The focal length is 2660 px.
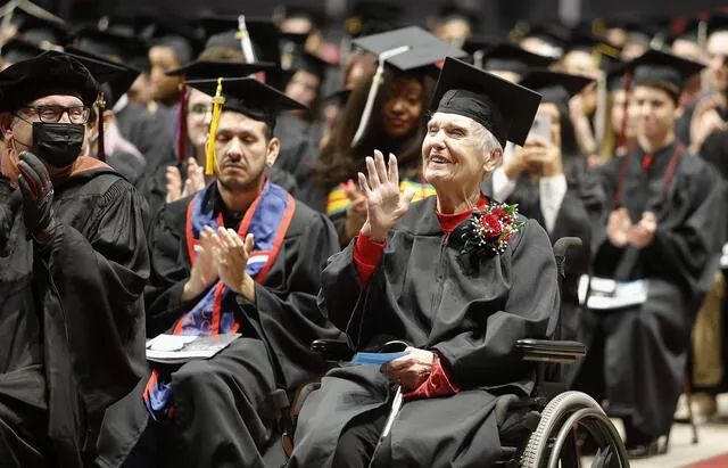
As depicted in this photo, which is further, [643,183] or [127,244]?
[643,183]

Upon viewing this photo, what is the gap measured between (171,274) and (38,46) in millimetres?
4562

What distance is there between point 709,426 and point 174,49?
621 centimetres

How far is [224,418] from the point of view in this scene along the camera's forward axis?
34.4 ft

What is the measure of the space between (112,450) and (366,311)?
1.22m

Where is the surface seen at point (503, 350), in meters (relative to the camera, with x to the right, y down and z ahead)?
(0.48, 0.40, 9.20)

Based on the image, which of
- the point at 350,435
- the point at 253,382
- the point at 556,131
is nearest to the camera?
the point at 350,435

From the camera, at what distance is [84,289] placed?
9.35 metres

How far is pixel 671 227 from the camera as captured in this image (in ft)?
49.8

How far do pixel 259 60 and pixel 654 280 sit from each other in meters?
2.72

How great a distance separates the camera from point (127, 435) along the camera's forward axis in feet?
34.0

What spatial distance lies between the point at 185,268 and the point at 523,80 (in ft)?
9.80

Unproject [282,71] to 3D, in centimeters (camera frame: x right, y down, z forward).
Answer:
(-44, -88, 1441)

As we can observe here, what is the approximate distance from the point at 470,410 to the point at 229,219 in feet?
9.92

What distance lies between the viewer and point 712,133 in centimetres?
1723

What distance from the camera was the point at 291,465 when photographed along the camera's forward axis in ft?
29.8

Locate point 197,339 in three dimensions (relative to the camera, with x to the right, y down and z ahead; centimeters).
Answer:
(-70, 44, 1113)

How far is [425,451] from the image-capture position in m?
8.78

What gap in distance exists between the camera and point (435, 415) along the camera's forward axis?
29.7 feet

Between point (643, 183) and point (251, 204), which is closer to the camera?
point (251, 204)

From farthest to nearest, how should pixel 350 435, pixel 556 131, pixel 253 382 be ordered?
pixel 556 131
pixel 253 382
pixel 350 435

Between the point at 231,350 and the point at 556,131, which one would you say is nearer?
the point at 231,350

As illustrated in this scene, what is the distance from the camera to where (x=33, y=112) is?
9.73 metres
